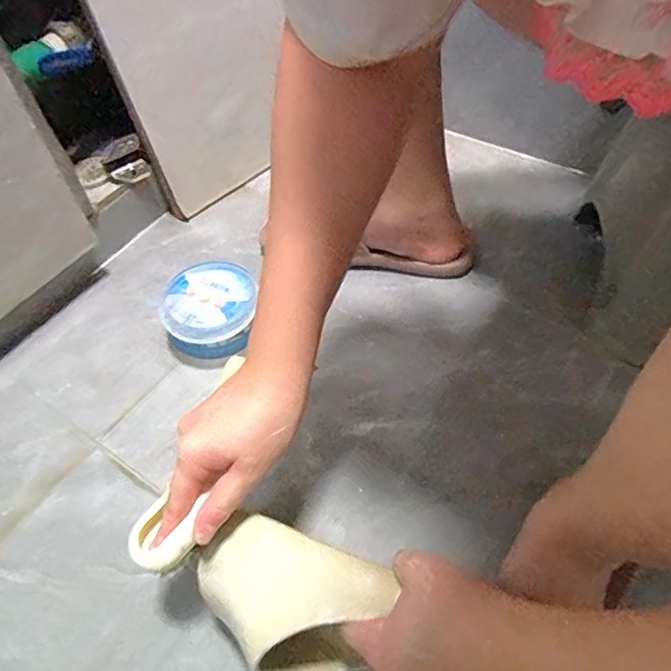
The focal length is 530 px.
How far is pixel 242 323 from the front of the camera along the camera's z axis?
57.8 cm

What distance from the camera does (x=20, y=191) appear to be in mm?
540

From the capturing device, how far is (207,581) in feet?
1.238

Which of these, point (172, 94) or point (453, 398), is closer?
point (453, 398)

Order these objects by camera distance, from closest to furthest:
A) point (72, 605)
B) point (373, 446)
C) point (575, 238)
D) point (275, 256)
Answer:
point (275, 256), point (72, 605), point (373, 446), point (575, 238)

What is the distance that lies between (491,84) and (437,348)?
1.493 feet

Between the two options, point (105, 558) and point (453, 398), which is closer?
point (105, 558)

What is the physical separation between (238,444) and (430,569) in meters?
0.144

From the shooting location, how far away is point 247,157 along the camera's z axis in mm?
776

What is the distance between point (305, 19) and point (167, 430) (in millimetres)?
407

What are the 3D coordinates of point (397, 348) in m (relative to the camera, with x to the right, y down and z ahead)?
(0.071, 0.016, 0.606)

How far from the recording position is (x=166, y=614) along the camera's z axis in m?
0.443

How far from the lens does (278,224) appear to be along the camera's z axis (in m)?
0.352

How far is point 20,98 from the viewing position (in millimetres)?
506

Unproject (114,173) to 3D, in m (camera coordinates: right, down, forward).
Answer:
(-0.280, -0.204, 0.677)

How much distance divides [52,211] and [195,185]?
0.207 m

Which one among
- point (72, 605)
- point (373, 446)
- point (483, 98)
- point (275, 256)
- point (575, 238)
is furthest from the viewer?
point (483, 98)

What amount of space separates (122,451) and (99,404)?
0.221 ft

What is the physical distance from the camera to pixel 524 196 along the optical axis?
751 mm

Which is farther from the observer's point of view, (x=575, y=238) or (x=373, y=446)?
(x=575, y=238)

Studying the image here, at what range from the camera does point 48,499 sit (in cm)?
50.6

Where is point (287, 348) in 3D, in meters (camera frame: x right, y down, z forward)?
(-0.032, 0.009, 0.360)

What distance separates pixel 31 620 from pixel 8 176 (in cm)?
40.9
